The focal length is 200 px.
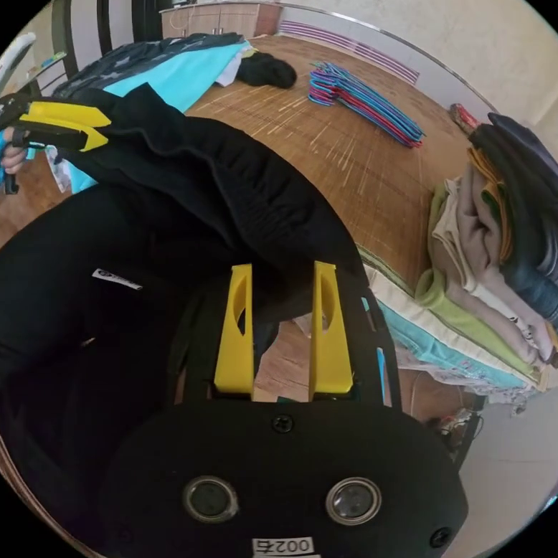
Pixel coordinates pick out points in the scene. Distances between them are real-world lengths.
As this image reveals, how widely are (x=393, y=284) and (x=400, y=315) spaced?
5.3 cm

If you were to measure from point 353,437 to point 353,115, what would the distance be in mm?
722

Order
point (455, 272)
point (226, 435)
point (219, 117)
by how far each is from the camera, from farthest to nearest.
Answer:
point (219, 117)
point (455, 272)
point (226, 435)

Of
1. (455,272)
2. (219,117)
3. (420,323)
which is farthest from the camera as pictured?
(219,117)

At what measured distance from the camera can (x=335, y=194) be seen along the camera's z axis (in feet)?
1.041

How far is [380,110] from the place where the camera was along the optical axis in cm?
41.5

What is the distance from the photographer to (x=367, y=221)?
1.026 feet

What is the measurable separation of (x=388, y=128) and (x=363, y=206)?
0.397 m

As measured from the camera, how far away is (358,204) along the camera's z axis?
0.321 metres

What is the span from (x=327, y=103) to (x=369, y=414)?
69.2 centimetres

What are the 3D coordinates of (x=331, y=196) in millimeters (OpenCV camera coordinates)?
(89, -139, 314)

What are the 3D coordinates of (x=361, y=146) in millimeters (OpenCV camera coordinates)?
(200, -320, 399)

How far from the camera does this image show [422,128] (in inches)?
23.75

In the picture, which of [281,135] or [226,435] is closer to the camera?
[226,435]

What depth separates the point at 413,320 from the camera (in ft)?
0.947

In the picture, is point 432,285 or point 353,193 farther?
point 353,193

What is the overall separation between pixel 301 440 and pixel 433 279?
34.2 centimetres

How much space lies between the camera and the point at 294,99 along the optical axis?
0.431 meters

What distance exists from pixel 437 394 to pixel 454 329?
1.056 meters

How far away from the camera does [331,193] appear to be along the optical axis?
0.317 metres

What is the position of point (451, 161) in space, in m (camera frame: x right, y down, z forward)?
(0.719, -0.478, 0.551)

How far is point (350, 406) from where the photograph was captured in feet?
0.162
